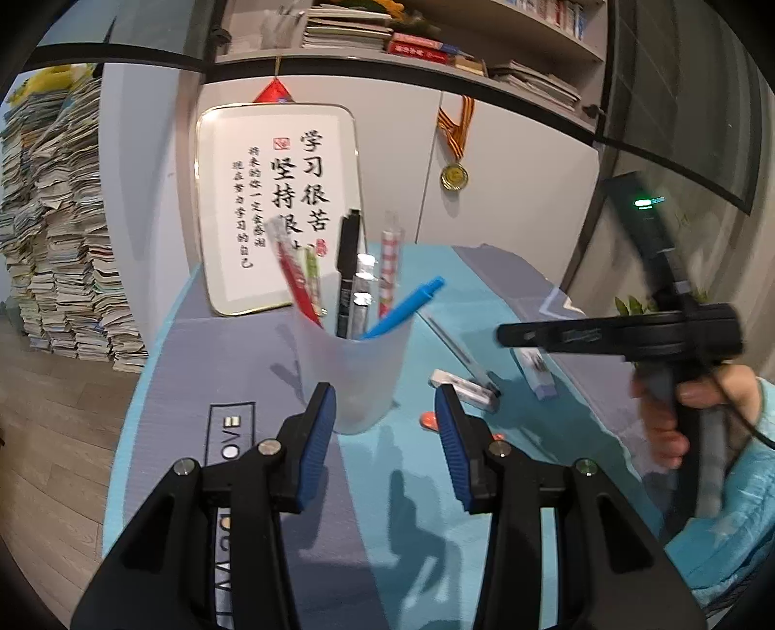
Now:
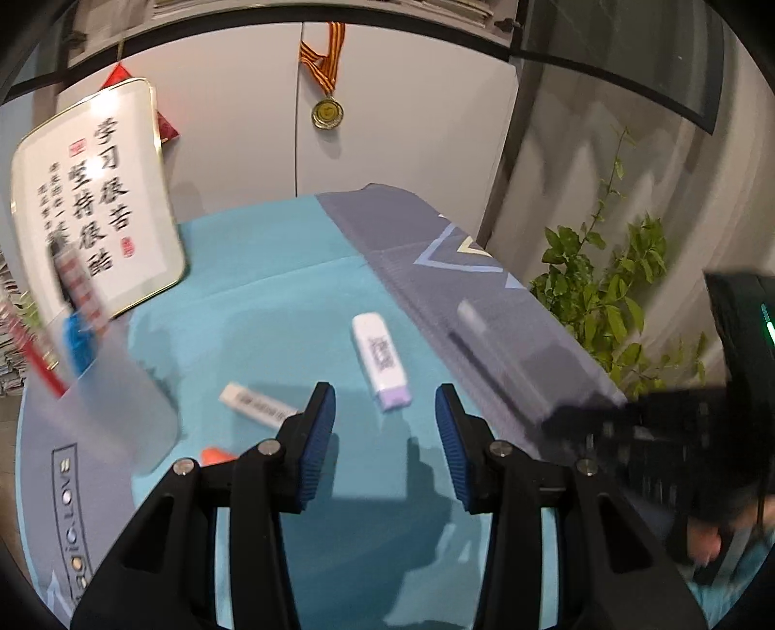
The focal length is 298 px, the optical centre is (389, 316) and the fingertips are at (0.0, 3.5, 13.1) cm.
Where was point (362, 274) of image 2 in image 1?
[508, 314]
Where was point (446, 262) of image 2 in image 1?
[558, 314]
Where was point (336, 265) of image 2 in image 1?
[486, 304]
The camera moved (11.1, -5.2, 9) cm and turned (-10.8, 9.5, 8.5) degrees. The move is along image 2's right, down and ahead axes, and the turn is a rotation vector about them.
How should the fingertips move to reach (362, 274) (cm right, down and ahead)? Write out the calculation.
In image 1: (508, 314)
Lens distortion: too large to triangulate
Depth ≈ 29.2 cm
Right of the camera = (x - centre x) · depth / focal length = (362 - 389) · 29.2 / 298 = -2.6 cm
Down from the camera = (y - centre y) · depth / focal length = (274 - 316) · 29.2 / 298 = -4.1 cm
Offset = (right, down, depth) - fingertips = (-2.6, -4.1, 29.2) - (0.0, 3.5, 13.1) = (-2.6, -7.6, 16.1) cm
Is that point where the fingertips would close? no
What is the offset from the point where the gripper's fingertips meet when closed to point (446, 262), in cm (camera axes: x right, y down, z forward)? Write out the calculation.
In image 1: (558, 314)
Lens distortion: too large to triangulate
Depth ≈ 32.7 cm
Right of the camera ≈ 6.5 cm
Down from the camera ≈ -6.1 cm
Offset = (right, down, depth) - fingertips = (6.5, -6.1, 32.7) - (0.0, 3.5, 13.1) = (6.5, -9.6, 19.6) cm
Is that point where the fingertips would close? no
